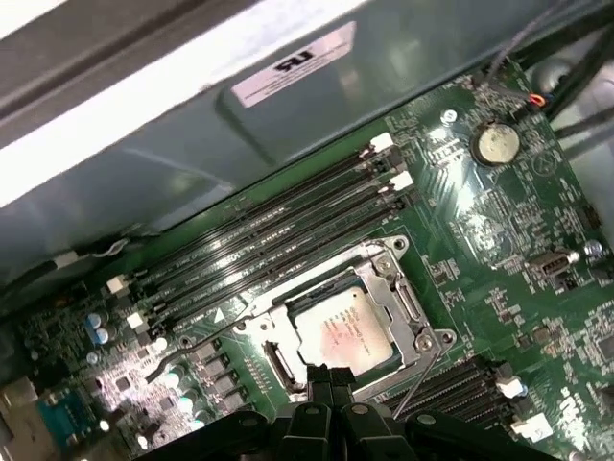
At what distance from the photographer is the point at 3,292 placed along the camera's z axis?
14.7 cm

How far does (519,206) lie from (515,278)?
0.04m

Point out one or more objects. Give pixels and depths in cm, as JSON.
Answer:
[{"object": "cpu cover", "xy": [399, 299], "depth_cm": 19.3}]

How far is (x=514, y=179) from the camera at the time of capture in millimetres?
195

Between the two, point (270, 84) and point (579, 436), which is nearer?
point (270, 84)

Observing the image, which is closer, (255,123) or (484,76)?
(255,123)

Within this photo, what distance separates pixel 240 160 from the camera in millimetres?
145

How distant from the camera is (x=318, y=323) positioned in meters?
0.19

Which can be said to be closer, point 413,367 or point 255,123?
point 255,123

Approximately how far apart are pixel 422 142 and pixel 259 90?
0.13m

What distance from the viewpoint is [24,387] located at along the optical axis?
0.18m

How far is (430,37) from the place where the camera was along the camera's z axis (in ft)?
0.38

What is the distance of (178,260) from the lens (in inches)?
7.91

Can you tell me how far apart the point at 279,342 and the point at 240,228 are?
0.06m

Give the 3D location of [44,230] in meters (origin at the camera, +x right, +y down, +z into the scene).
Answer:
(-0.082, -0.002, 0.118)

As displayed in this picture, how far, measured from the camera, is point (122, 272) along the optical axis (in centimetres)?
20.3

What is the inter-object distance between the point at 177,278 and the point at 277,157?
0.08 m

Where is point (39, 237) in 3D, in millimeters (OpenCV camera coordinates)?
(-88, 1, 123)
